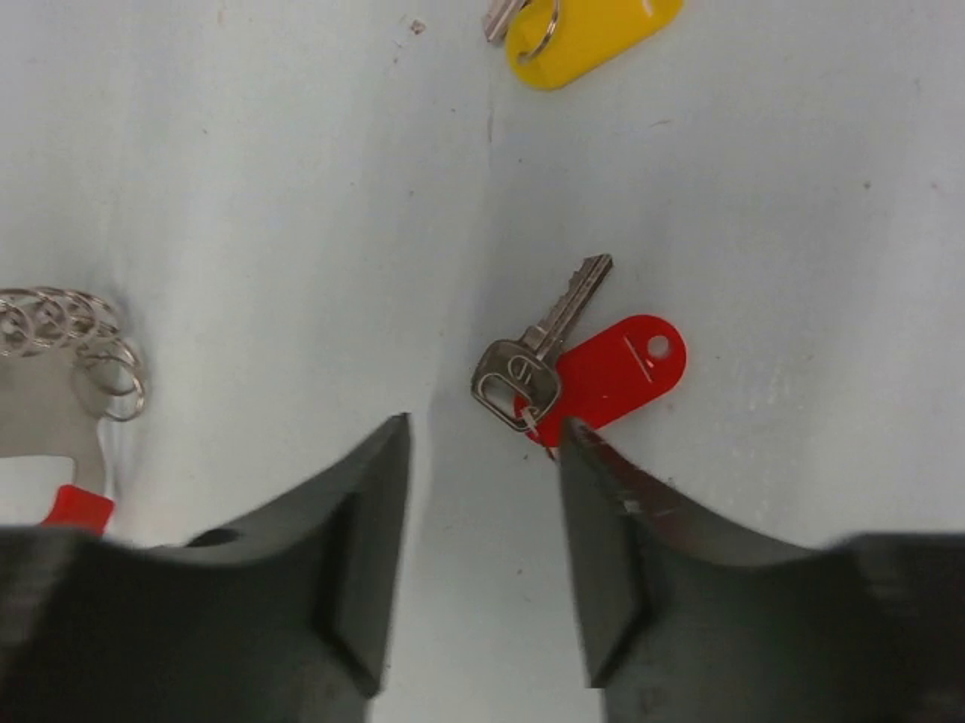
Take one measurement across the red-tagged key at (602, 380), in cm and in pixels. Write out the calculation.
True span: about 2.2 cm
Endpoints: (582, 344), (622, 416)
Apparent span = sqrt((622 - 582)^2 + (416 - 344)^2) = 82 px
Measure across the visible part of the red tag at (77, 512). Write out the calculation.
True span: about 1.6 cm
Endpoints: (55, 504), (105, 523)
Apparent span = sqrt((105 - 55)^2 + (523 - 504)^2) = 53 px
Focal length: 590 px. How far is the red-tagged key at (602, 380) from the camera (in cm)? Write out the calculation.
Distance from the camera = focal length * true span / apparent span = 590 * 2.2 / 82 = 15.8 cm
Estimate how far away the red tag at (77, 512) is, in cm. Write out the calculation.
Distance from the camera = focal length * true span / apparent span = 590 * 1.6 / 53 = 17.8 cm
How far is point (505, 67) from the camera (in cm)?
16.1
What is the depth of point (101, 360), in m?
0.193
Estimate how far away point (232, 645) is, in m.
0.055
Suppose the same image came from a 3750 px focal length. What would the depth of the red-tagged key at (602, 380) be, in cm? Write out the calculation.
Distance from the camera = focal length * true span / apparent span = 3750 * 2.2 / 82 = 100.6 cm
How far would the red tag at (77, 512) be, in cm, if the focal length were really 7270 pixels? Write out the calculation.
Distance from the camera = focal length * true span / apparent span = 7270 * 1.6 / 53 = 219.5 cm
